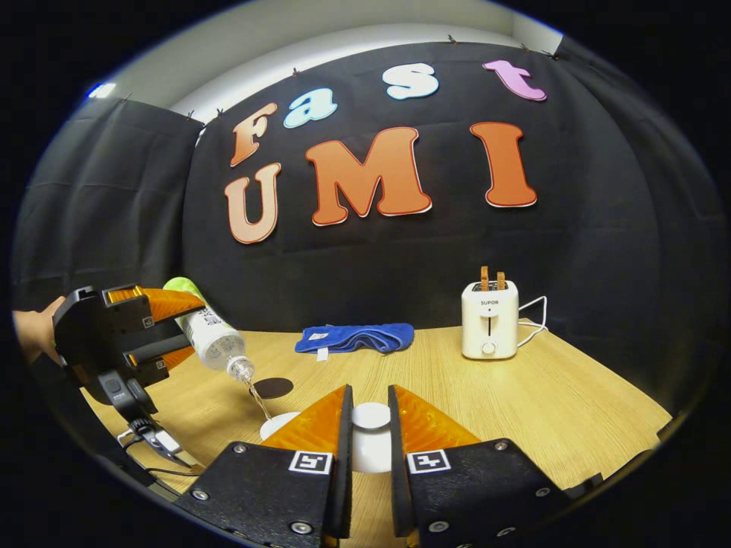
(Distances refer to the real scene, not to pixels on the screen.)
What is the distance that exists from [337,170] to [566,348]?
83.2 centimetres

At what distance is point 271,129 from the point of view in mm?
797

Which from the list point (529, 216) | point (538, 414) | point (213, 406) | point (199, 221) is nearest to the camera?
point (538, 414)

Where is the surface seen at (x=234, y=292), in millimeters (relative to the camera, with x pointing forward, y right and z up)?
(883, -536, -82)

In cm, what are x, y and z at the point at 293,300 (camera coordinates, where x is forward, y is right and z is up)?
(80.4, -24.8, -10.1)

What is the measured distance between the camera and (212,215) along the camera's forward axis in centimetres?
90.6

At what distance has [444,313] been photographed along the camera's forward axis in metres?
0.666

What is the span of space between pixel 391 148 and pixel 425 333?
635 millimetres

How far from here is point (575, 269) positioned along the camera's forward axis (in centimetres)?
47.9

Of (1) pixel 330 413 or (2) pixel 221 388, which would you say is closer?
(1) pixel 330 413

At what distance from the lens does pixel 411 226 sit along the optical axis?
0.651 m

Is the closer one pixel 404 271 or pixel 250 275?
pixel 404 271

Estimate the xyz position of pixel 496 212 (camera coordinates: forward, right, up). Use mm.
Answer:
(556, 347, 187)

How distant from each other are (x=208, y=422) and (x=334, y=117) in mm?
1032

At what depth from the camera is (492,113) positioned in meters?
0.499

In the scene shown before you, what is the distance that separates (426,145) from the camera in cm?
59.5

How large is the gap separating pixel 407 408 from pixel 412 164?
26.76 inches

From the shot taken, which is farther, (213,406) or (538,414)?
(213,406)

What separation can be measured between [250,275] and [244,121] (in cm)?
89.9

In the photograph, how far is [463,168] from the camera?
0.567m

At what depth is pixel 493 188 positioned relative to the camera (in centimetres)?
54.3

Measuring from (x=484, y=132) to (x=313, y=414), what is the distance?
777 millimetres

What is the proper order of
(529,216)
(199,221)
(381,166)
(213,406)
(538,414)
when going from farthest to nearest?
1. (199,221)
2. (381,166)
3. (529,216)
4. (213,406)
5. (538,414)
